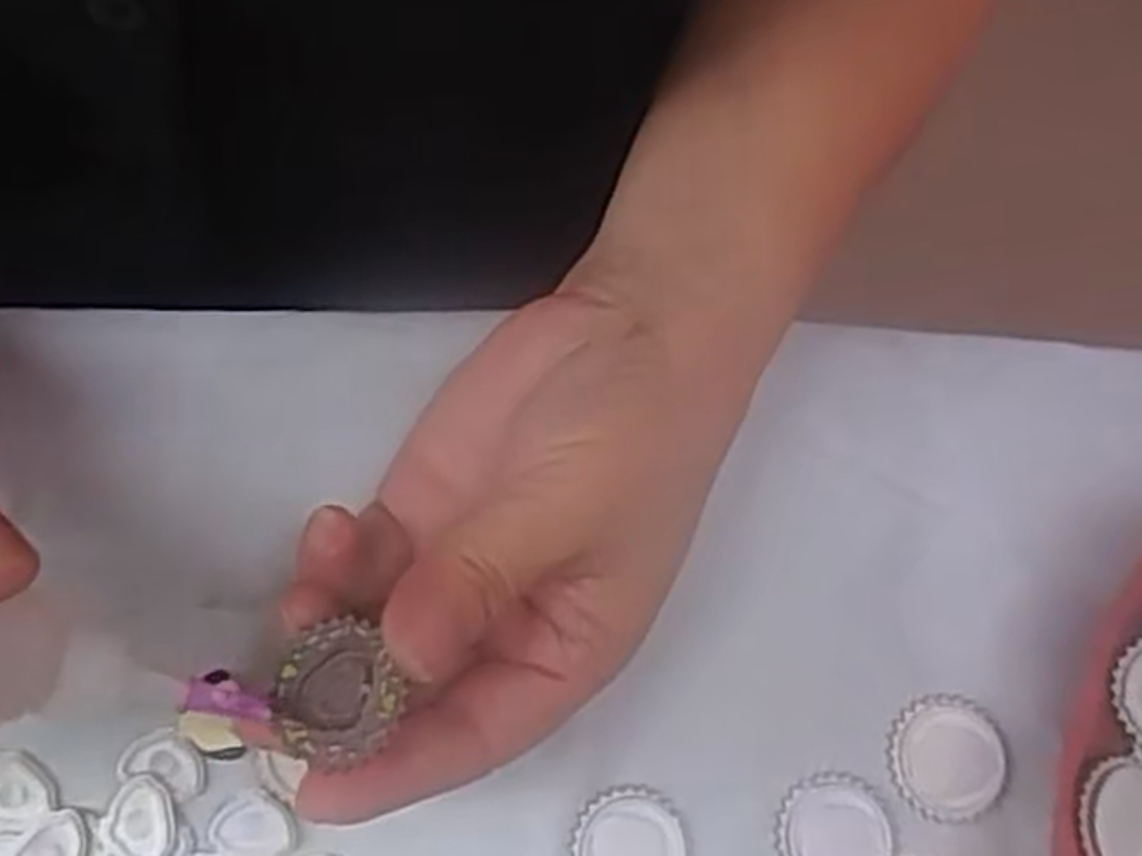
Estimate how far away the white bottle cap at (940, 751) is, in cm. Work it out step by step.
Edges: (947, 694), (947, 823)
True span ≈ 3.1 cm
Span in the image = 823 − 694 = 129 px
Focal length ≈ 1240 px
Distance = focal length × true span ÷ span in the image = 1240 × 3.1 ÷ 129 = 29.8 cm
